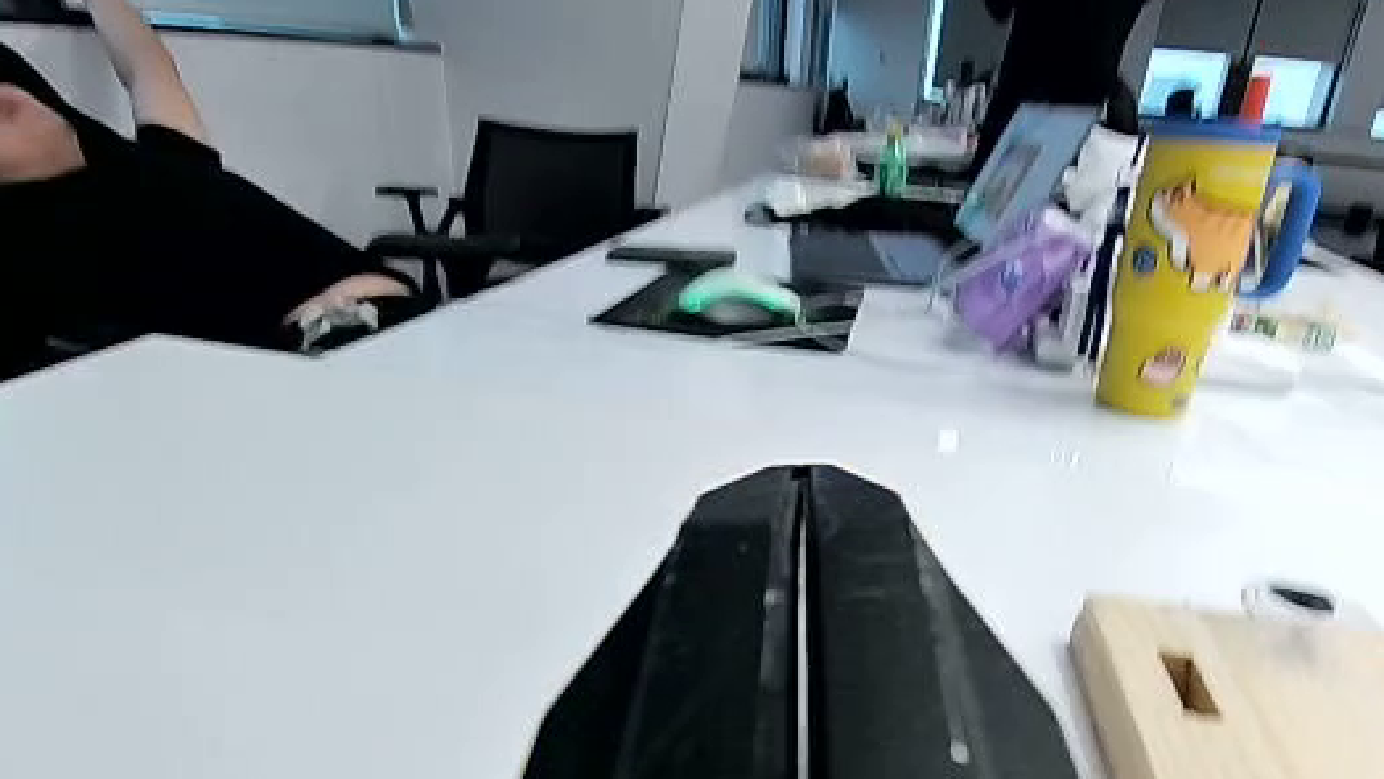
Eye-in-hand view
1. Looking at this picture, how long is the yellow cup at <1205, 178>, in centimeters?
~20.4 cm
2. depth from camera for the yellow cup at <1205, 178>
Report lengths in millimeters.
~539 mm
